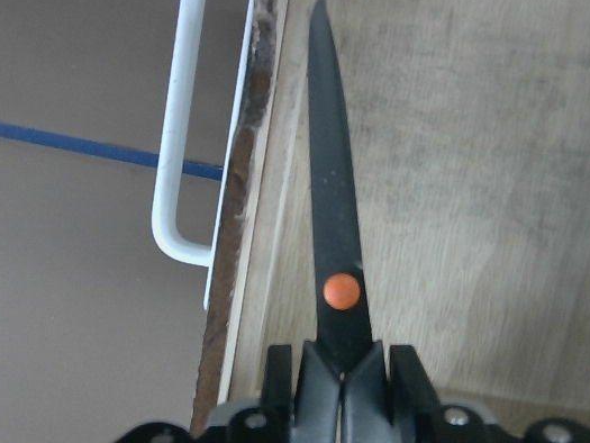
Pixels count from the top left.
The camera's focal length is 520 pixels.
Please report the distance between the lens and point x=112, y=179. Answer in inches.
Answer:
It's about 14.5 in away.
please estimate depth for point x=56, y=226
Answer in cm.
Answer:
36.8 cm.
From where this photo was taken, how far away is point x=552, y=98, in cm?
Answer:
25.0 cm or so.
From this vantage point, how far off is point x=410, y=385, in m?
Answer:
0.133 m or so.
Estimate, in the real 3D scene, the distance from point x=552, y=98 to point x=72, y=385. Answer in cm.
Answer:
About 36.0 cm apart.
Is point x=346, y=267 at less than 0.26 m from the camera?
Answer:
yes
